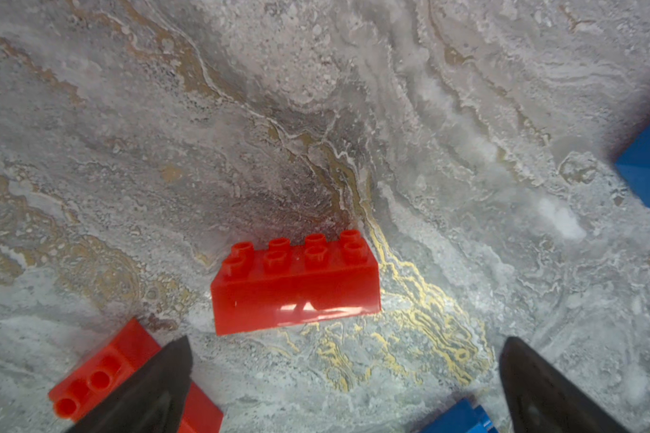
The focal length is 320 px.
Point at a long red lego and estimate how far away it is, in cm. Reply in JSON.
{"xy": [284, 286], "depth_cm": 12.1}
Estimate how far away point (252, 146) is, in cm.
14.4
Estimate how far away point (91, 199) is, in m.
0.139
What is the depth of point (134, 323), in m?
0.145
